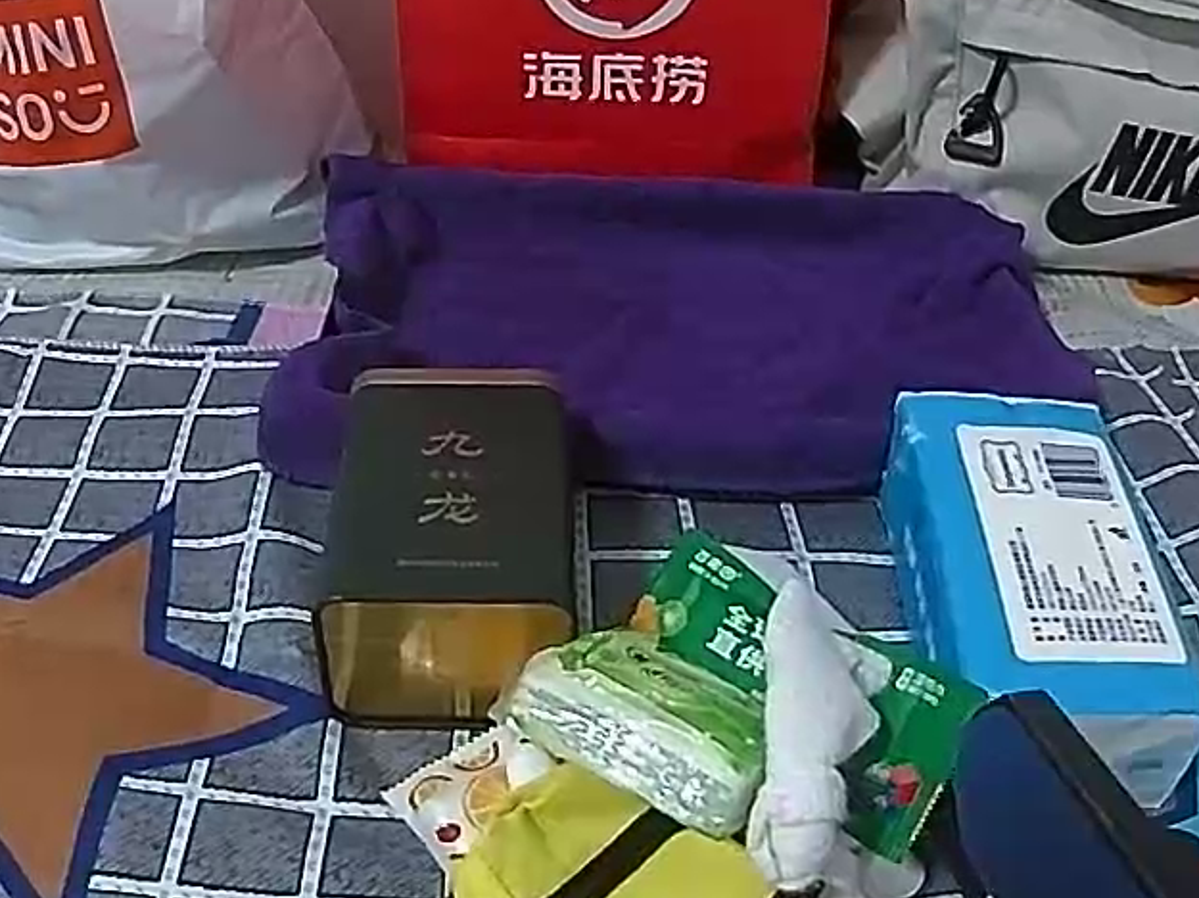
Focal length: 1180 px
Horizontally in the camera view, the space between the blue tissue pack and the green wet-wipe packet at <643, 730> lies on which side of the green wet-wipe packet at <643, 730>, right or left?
Right
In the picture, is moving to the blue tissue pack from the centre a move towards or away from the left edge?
Away from
